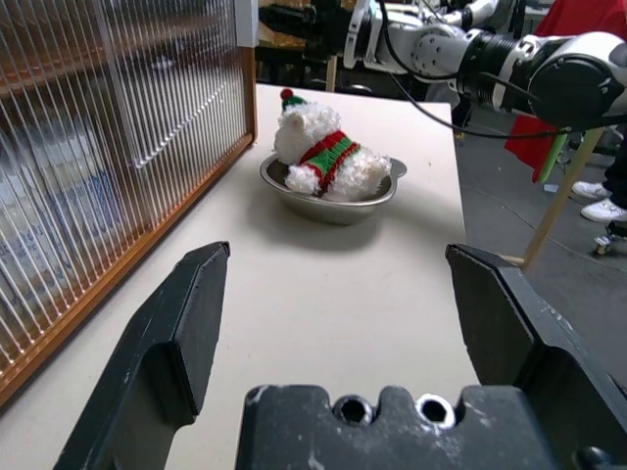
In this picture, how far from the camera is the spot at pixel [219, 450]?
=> About 20.9 centimeters.
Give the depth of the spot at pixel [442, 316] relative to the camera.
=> Close to 29.7 centimeters.
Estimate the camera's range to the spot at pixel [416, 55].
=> Around 40.1 centimeters.
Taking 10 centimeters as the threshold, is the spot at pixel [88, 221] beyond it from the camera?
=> Yes
